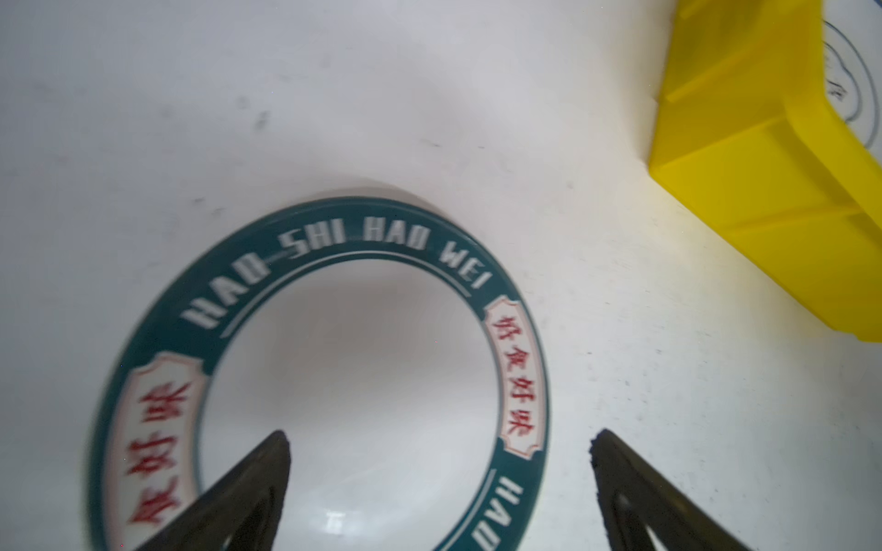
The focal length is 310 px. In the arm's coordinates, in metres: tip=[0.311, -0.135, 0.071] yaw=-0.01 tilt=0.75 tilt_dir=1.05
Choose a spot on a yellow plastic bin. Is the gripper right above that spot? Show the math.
Yellow plastic bin: pixel (758, 157)
Spot straight below the gripper: (383, 403)
Offset right in the image ≈ 0.225 m
Offset up in the image ≈ 0.133 m
Image right, in the arm's axes = (cos(yaw), sin(yaw)) = (cos(-0.01), sin(-0.01)) = (1.000, -0.010)
Image up, in the arm's axes = (-sin(yaw), cos(yaw)) = (0.010, 1.000)
Move = offset right * image right + offset up * image up = 0.225 * (1.000, -0.010) + 0.133 * (0.010, 1.000) = (0.226, 0.131) m
Goal = tip + move = (0.311, -0.135) + (0.226, 0.131) = (0.537, -0.004) m
Distance to move = sqrt(0.226^2 + 0.131^2) = 0.261 m
Lined up (within 0.02 m)? 0.261 >= 0.02, so no
